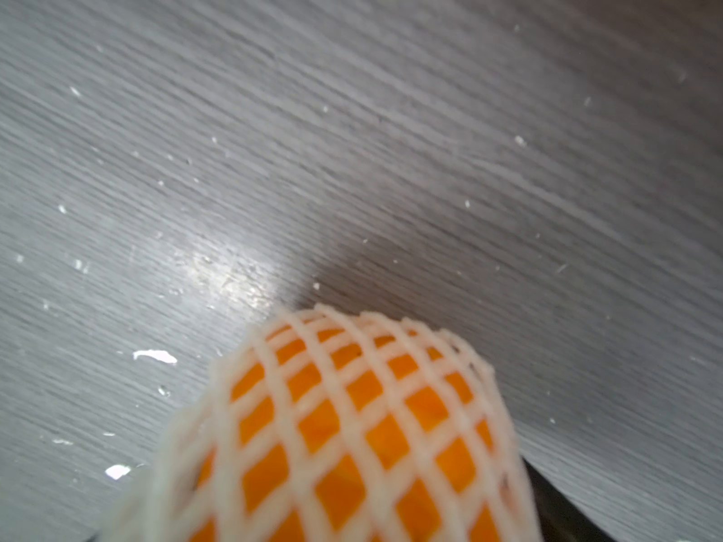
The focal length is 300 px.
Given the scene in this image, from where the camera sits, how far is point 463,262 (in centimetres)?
8.9

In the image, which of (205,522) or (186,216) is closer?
(205,522)

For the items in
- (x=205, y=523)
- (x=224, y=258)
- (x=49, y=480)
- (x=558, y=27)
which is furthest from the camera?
(x=49, y=480)

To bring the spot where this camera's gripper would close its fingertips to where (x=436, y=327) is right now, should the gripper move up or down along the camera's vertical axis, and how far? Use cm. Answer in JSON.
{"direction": "up", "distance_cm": 3.5}

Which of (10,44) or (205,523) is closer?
(205,523)

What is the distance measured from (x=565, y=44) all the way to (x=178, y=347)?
13.8cm

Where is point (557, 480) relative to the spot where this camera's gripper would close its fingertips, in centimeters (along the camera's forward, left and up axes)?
(1.4, -7.2, -1.8)

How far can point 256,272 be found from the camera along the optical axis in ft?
0.309

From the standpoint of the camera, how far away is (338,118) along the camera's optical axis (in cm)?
8.0

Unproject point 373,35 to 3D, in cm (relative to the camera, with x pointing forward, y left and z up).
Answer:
(7.5, -0.3, 5.4)

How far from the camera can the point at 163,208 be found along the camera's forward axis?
90mm

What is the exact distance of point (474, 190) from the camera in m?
0.083

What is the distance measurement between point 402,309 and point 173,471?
2.74 inches

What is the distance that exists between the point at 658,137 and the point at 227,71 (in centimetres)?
11.0

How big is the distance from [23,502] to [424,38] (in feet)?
0.771

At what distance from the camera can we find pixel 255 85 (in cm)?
7.9

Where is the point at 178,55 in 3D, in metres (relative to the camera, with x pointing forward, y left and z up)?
(0.078, 0.048, 0.052)

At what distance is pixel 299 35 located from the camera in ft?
0.248

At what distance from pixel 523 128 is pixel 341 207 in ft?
0.167

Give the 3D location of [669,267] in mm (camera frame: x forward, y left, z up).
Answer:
(86, -85, 1)

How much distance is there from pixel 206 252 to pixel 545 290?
10.3 centimetres

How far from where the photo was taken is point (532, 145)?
8.0cm

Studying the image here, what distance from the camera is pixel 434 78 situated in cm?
7.7

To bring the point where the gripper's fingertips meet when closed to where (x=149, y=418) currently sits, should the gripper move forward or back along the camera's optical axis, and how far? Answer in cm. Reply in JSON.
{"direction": "forward", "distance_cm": 1.9}

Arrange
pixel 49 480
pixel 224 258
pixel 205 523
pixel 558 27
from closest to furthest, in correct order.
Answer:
pixel 205 523, pixel 558 27, pixel 224 258, pixel 49 480

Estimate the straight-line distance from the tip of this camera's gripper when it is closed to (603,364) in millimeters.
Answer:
80
